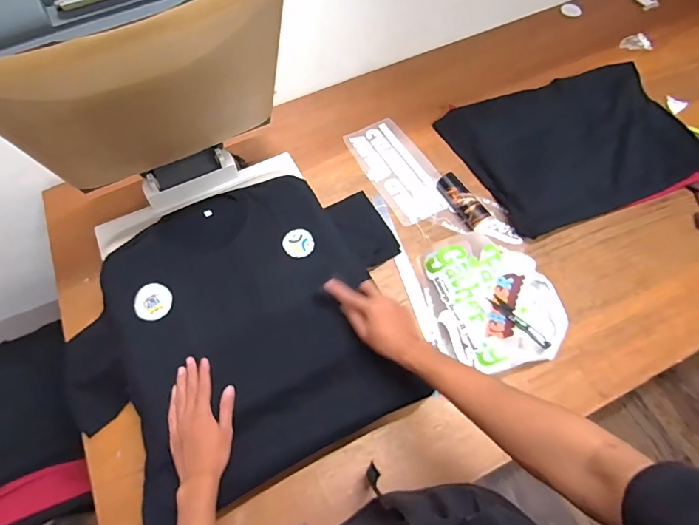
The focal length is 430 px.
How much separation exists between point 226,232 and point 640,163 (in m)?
0.897

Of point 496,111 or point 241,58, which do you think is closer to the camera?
point 241,58

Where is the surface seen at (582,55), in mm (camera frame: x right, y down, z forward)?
(632, -572, 1200)

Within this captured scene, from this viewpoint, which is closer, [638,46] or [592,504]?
[592,504]

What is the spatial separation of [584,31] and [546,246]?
0.738 meters

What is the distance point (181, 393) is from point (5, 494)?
669mm

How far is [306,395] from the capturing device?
70.7 cm

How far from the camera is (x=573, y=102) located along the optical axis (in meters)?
1.041

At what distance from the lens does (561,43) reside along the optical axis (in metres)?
1.216

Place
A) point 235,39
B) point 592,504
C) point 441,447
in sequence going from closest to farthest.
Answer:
1. point 592,504
2. point 235,39
3. point 441,447

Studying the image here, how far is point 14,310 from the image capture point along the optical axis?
1463 mm

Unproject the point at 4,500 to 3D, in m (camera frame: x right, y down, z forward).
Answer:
(-0.765, 0.526, 0.920)

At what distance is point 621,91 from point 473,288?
678 millimetres

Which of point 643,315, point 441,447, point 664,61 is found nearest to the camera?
point 441,447

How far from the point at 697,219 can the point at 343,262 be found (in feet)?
2.567

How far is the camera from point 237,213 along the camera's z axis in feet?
2.585

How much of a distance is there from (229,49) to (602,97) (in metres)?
0.910

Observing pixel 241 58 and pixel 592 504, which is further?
pixel 241 58

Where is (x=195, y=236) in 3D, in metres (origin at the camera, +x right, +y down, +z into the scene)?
(-0.286, -0.048, 0.762)

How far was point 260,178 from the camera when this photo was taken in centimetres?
84.2

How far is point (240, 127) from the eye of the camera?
0.796 m

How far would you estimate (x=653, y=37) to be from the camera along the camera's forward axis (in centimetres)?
121.2

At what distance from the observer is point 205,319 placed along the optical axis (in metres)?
0.700
